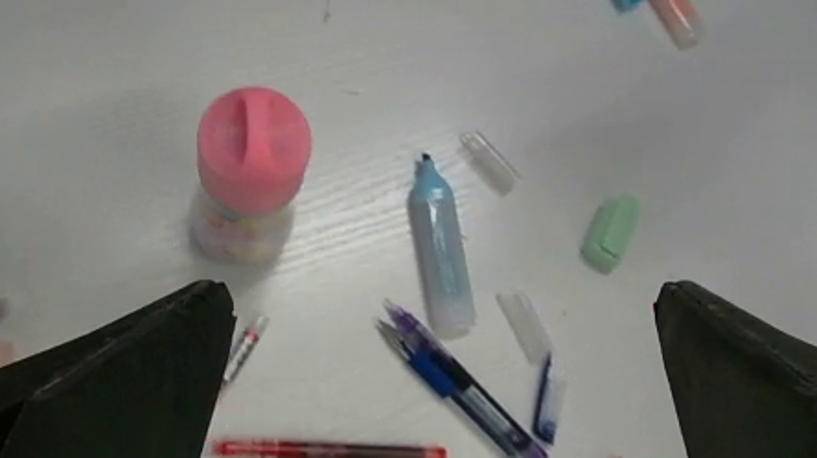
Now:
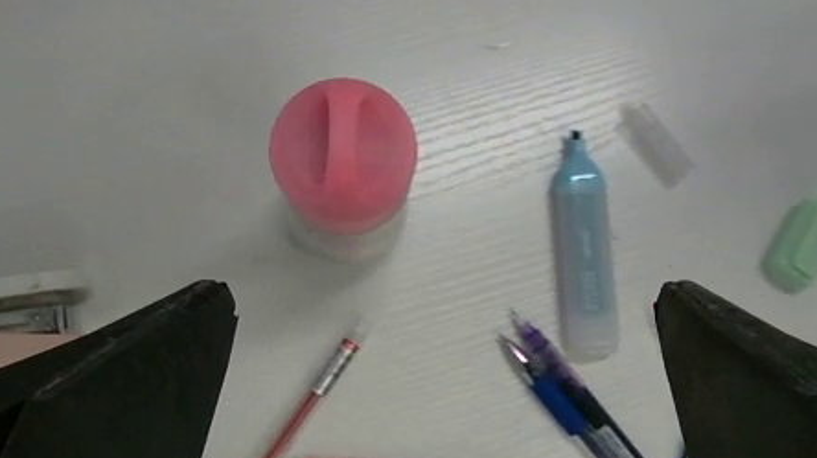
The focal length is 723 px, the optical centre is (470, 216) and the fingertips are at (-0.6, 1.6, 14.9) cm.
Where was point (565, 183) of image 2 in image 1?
[421, 195]
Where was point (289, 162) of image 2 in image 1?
[216, 146]
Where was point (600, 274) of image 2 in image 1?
[456, 266]
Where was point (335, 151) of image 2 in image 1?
[253, 137]
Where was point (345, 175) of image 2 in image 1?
[261, 155]
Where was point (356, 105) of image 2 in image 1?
[267, 105]
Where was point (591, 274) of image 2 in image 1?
[448, 266]
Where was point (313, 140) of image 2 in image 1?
[235, 129]
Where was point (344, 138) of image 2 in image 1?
[259, 126]
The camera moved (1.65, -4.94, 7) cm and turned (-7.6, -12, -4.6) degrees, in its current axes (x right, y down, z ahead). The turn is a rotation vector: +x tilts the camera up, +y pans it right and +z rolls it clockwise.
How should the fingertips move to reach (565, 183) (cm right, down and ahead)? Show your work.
Same point in image 1: (421, 195)
Lens distortion: small
With the camera's turn undone = (421, 195) rotated by (7.6, 12, 4.6) degrees = (579, 99)
Shift in y = 99 - 183 = -84 px
Pixels from centre = 99 - 216 = -117 px
Depth = (focal length × move down - pixels from centre × move ahead) / shift = (723 × (-4.94) - (-117) × 7) / (-84) = (-3571.62 - (-819)) / (-84) = -2752.62 / (-84) = 32.8 cm
Right of the camera = (x - centre x) × depth / focal length = (565 - 470) × 32.8 / 723 = 4.3 cm
Down from the camera = (y - centre y) × depth / focal length = (183 - 216) × 32.8 / 723 = -1.5 cm
Offset = (right, down, depth) - fingertips = (4.3, -1.5, 32.8) - (-0.6, 1.6, 14.9) = (4.9, -3.1, 17.9) cm
Between the fingers? no
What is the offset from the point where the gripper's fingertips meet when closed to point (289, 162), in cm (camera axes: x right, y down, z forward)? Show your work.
Same point in image 1: (216, 146)
Lens distortion: small
With the camera's turn undone = (216, 146) rotated by (7.6, 12, 4.6) degrees = (383, 39)
Shift in y = 39 - 162 = -123 px
Pixels from centre = 39 - 216 = -177 px
Depth = (focal length × move down - pixels from centre × move ahead) / shift = (723 × (-4.94) - (-177) × 7) / (-123) = (-3571.62 - (-1239)) / (-123) = -2332.62 / (-123) = 19.0 cm
Right of the camera = (x - centre x) × depth / focal length = (289 - 470) × 19.0 / 723 = -4.8 cm
Down from the camera = (y - centre y) × depth / focal length = (162 - 216) × 19.0 / 723 = -1.4 cm
Offset = (right, down, depth) - fingertips = (-4.8, -1.4, 19.0) - (-0.6, 1.6, 14.9) = (-4.2, -3.0, 4.1) cm
Between the fingers? no
